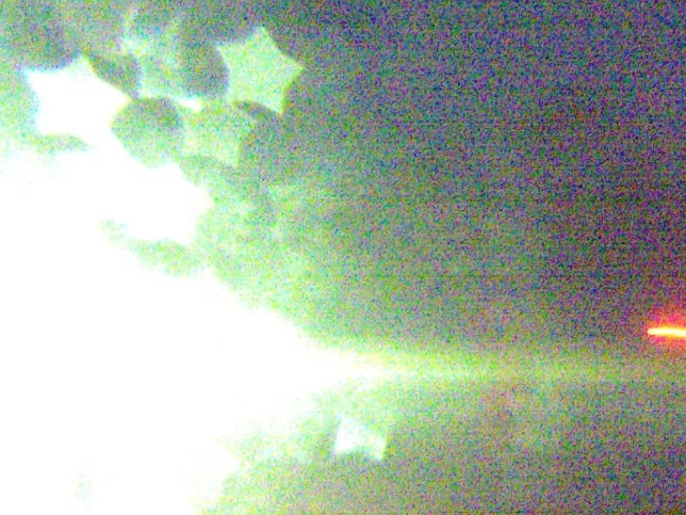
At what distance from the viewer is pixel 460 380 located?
21465 millimetres

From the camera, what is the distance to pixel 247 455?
11.6 meters

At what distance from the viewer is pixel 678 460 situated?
9408 millimetres

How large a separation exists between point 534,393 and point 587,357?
380cm

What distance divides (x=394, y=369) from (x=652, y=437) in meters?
12.9

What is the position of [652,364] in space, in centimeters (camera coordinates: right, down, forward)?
(582, 196, 1950)

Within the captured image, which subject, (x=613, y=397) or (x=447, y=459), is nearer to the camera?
(x=447, y=459)

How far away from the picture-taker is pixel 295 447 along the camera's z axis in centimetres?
1199

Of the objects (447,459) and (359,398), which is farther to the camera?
(359,398)

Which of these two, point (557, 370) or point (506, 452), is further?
point (557, 370)

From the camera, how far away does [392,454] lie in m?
11.0

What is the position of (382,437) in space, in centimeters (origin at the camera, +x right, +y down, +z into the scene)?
(47, 205, 1257)

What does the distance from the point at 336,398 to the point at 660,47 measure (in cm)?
1662

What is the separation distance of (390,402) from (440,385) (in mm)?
3326

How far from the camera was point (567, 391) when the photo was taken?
17.4 m

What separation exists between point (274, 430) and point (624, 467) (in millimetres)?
5574

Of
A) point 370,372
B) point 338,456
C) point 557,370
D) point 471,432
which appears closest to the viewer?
point 338,456

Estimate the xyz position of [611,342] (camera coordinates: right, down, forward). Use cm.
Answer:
(519, 160, 2021)

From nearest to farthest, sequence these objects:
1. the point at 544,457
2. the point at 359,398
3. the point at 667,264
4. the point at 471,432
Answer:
the point at 667,264
the point at 544,457
the point at 471,432
the point at 359,398

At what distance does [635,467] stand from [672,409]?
4.86m

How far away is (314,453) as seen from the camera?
37.2 ft

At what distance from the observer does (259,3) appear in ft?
4.25

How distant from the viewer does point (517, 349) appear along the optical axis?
71.4 ft
